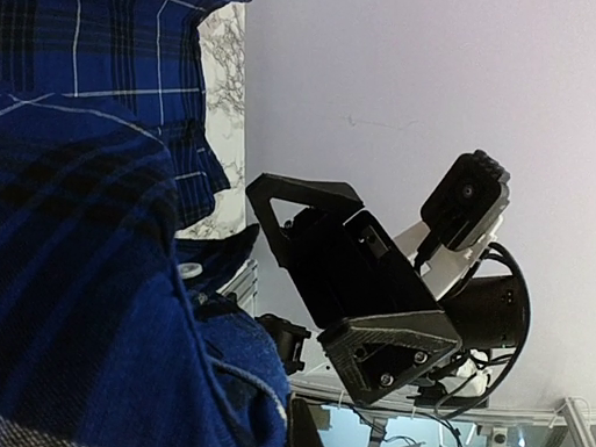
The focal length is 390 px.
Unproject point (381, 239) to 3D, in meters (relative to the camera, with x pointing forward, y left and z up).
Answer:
(0.243, -0.052, -0.010)

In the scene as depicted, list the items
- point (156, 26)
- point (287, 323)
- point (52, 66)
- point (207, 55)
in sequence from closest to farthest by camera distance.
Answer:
1. point (52, 66)
2. point (156, 26)
3. point (207, 55)
4. point (287, 323)

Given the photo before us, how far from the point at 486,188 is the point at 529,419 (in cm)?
78.9

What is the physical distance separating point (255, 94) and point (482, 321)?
56.0 cm

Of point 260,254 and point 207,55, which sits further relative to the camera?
point 260,254

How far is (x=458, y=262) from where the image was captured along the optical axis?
240 millimetres

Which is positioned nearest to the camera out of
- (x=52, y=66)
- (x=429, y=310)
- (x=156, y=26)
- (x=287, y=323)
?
(x=429, y=310)

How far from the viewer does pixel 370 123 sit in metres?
0.648

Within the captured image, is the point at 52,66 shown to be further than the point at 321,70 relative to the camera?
No

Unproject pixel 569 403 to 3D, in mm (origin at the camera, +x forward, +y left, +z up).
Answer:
(666, -606, -400)

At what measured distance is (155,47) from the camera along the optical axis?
14.37 inches

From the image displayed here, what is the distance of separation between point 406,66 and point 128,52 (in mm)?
457

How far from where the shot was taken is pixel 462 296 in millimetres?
270

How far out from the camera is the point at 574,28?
1.679ft

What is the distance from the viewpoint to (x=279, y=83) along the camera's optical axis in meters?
0.664

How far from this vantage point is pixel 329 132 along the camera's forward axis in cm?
66.8

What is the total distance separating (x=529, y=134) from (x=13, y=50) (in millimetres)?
708

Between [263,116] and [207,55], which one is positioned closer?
[207,55]

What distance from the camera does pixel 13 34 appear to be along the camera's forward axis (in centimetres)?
19.9

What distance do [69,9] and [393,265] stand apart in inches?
11.99

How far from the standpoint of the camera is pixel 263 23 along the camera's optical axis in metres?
0.641

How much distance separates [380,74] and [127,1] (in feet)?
1.440

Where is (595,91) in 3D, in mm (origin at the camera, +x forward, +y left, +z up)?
(531, -530, 227)
